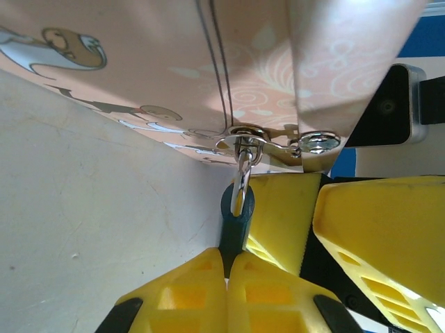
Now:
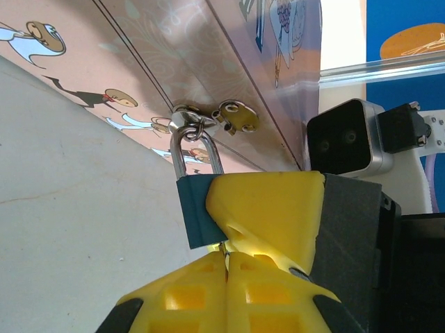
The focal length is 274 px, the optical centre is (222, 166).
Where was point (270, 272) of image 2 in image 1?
on the gripper
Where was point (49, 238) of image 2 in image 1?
out of view
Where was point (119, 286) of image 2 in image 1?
[75, 294]
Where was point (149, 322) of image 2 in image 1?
on the gripper
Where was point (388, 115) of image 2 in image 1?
moved
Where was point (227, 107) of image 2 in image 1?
moved
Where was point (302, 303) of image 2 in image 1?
on the gripper
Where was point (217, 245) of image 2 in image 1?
moved
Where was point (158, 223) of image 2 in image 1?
[128, 191]
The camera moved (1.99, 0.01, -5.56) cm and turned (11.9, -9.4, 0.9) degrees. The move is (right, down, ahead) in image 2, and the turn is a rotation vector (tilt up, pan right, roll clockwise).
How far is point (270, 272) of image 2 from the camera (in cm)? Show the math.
Same point in image 1: it moves with the camera, so can't triangulate
Depth ≈ 7.5 cm
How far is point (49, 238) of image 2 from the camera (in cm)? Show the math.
Same point in image 1: out of view, so can't triangulate
Depth ≈ 11.3 cm
